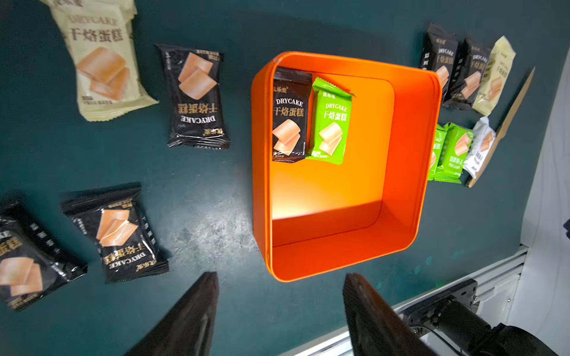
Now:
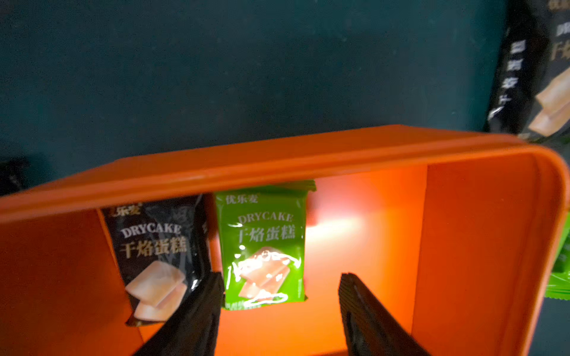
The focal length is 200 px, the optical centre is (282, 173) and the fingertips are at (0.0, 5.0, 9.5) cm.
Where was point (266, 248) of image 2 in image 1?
[334, 123]
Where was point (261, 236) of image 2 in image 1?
[333, 116]
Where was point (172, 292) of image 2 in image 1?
[293, 137]
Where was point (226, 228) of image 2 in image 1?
[320, 109]
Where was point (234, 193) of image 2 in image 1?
[327, 91]
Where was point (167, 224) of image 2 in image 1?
[297, 100]
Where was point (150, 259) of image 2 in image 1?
[286, 118]
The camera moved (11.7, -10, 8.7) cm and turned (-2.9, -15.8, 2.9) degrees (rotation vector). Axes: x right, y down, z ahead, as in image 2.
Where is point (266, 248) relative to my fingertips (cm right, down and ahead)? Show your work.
Match in image 1: (334, 123)
Lens distortion: small, but non-square pixels can throw off triangulation
Depth by eye ≈ 10.1 cm
Right of the camera ≈ -0.8 cm
Down from the camera ≈ 3.6 cm
From the fingertips = (right, down, depth) − fingertips = (-0.8, 3.6, 10.1) − (0.0, 5.0, 9.5) = (-0.8, -1.4, 0.6) cm
Between the fingers? maybe
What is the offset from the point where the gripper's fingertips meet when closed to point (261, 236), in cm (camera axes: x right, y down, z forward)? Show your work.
Match in image 1: (333, 116)
Lens distortion: small, but non-square pixels can throw off triangulation
Depth by eye ≈ 10.0 cm
Right of the camera ≈ -1.0 cm
Down from the camera ≈ 2.9 cm
From the fingertips = (right, down, depth) − fingertips = (-1.0, 2.9, 10.0) − (0.0, 5.0, 9.5) = (-1.0, -2.1, 0.5) cm
Between the fingers? maybe
